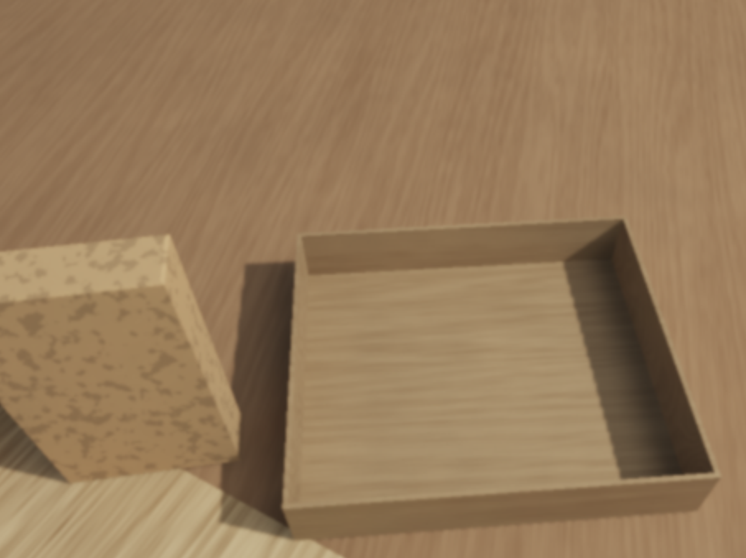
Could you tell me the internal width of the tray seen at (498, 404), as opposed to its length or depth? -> 12 cm.
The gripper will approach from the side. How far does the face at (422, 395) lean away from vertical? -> 90°.
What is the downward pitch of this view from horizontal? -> 48°.
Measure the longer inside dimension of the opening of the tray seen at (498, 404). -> 13 cm.
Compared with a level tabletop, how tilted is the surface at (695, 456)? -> 90°.
